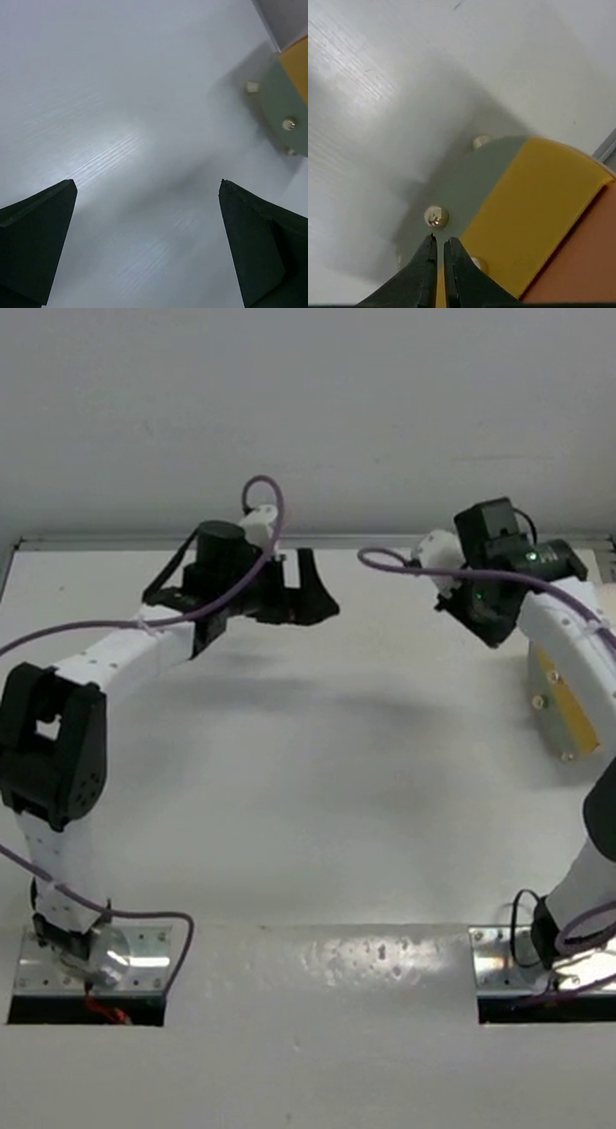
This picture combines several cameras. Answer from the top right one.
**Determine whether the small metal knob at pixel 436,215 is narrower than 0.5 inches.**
nope

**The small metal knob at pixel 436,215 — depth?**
It's roughly 32.4 centimeters from the lens.

